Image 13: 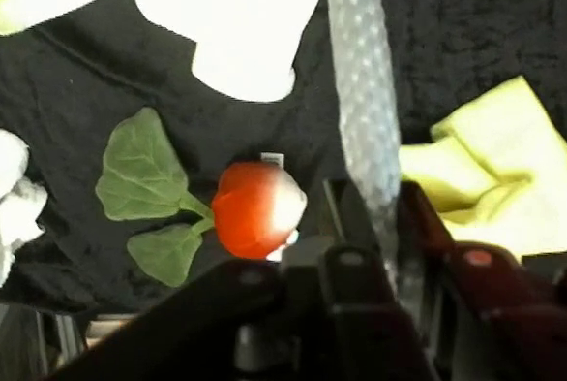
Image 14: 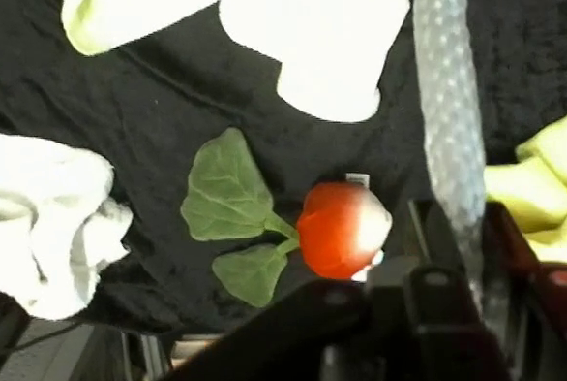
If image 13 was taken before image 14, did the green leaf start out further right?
no
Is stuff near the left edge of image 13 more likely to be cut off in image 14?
no
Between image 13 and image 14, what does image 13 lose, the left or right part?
left
